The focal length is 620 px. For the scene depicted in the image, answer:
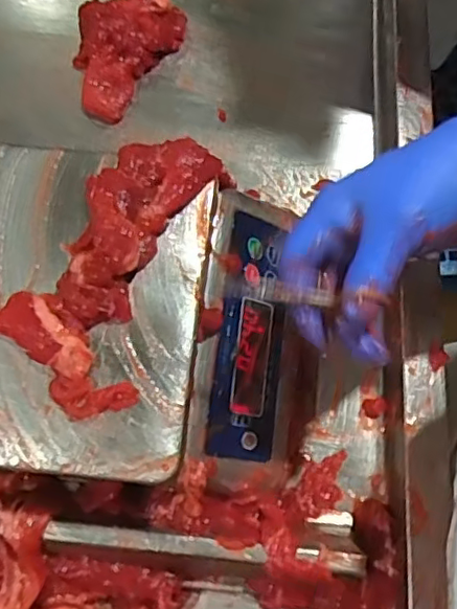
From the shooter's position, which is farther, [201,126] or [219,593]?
[201,126]

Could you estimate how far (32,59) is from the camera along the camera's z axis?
0.635m

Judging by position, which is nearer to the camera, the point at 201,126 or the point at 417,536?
the point at 417,536

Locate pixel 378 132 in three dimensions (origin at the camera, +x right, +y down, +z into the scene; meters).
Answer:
(0.145, -0.166, 0.585)

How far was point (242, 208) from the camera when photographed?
0.487 m

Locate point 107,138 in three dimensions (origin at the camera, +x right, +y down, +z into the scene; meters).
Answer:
(-0.117, -0.160, 0.596)

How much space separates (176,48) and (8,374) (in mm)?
372

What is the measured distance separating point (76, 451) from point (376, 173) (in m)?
0.254

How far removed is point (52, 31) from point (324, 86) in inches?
11.25

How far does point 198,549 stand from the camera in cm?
44.3

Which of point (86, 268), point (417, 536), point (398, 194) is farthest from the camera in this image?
point (417, 536)

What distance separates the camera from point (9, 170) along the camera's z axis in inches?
17.96

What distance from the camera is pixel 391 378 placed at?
0.518 m

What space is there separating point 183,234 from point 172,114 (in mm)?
215

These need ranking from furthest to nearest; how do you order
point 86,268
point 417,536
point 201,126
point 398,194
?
point 201,126 → point 417,536 → point 86,268 → point 398,194

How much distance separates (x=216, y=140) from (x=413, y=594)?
41.5 centimetres

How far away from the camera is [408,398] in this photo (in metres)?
0.482

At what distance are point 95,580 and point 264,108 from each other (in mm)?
437

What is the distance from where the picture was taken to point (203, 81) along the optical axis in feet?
1.990

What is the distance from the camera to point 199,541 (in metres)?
0.444

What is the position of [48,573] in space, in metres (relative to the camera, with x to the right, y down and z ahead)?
(-0.131, 0.197, 0.471)

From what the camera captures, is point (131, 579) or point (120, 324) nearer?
point (120, 324)

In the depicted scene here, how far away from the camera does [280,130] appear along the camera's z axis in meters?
0.591
